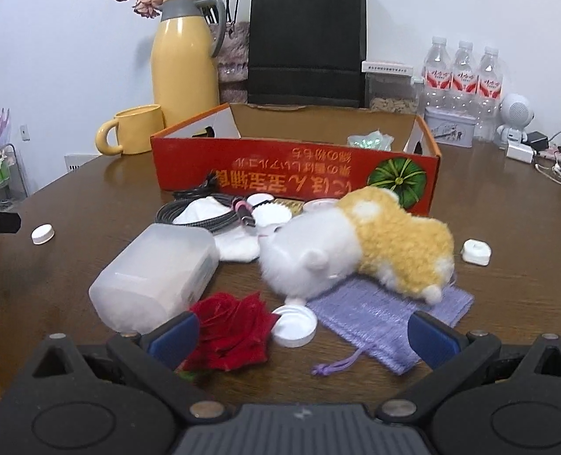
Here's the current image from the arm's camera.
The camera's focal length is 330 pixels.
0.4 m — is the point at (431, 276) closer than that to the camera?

Yep.

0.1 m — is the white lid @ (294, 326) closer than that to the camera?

Nope.

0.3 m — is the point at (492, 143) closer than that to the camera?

Nope.

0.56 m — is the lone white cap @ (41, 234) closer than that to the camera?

Yep.

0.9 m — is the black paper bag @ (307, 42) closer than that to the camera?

Yep.

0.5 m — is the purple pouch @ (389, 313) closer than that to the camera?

Yep.

